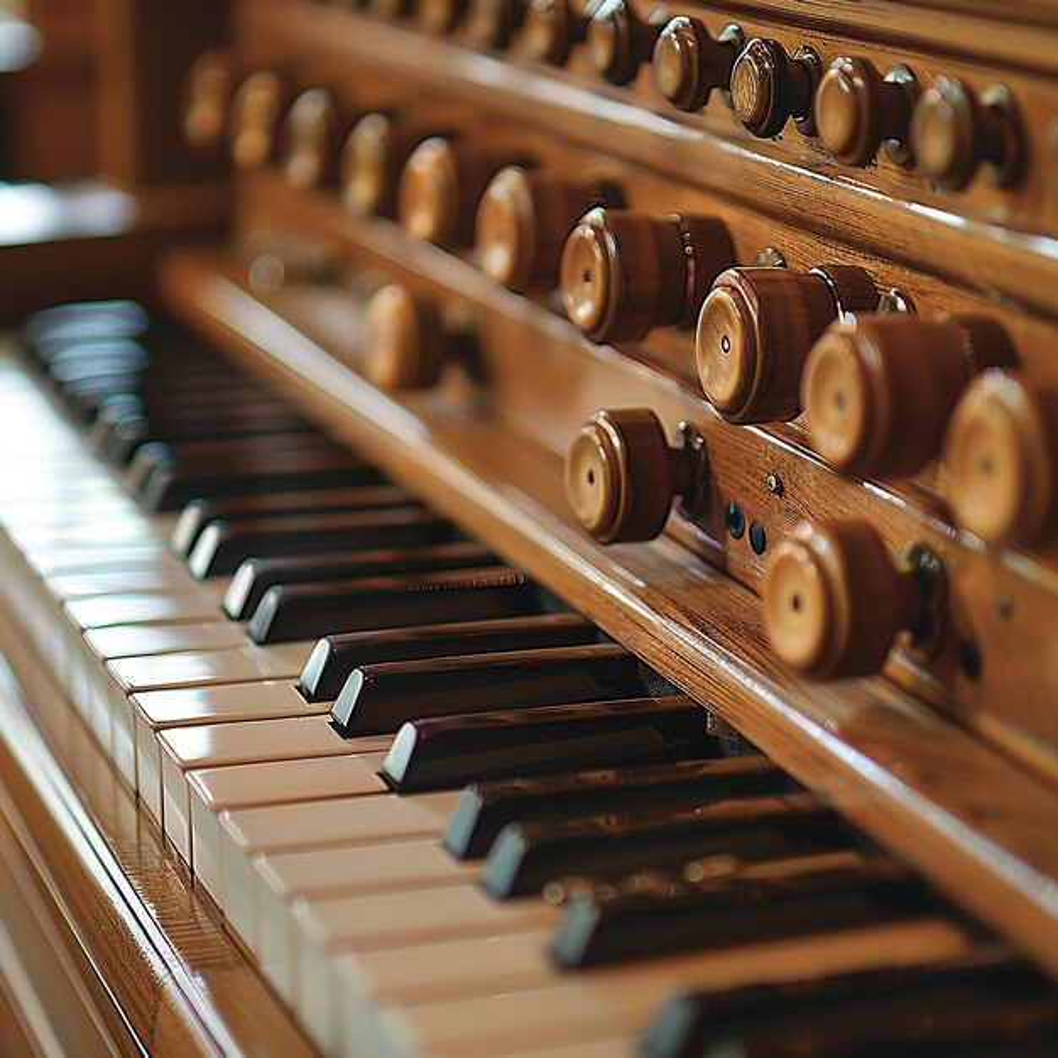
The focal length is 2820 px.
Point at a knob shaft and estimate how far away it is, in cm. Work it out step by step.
Position in the image: (893, 387)
Edges: (812, 438), (994, 321)
Apparent span = sqrt((994 - 812)^2 + (438 - 321)^2) = 216 px
Physical span ≈ 4.3 cm
Distance = focal length * physical span / apparent span = 2820 * 4.3 / 216 = 56.1 cm
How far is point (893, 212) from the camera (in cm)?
59.6
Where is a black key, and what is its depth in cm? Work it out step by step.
Position in the image: (734, 911)
Edges: (555, 938), (933, 894)
Apparent span = sqrt((933 - 555)^2 + (938 - 894)^2) = 381 px
Physical span ≈ 7.5 cm
Distance = focal length * physical span / apparent span = 2820 * 7.5 / 381 = 55.5 cm
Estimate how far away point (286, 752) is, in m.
0.641
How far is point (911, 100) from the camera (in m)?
0.591
